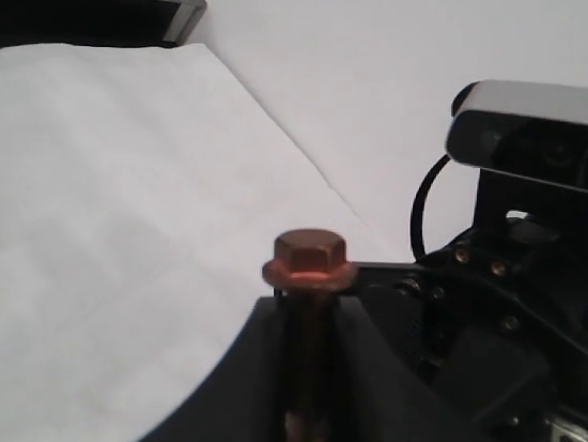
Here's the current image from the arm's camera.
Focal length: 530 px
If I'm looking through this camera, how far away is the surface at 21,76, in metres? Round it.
0.54 metres.
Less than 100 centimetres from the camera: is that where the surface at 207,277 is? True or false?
True.
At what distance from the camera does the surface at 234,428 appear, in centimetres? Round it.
7 centimetres.
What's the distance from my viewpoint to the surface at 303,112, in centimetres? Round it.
82 centimetres.
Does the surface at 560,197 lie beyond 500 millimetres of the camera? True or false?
False.
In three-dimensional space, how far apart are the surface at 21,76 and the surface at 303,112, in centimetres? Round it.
40 centimetres.
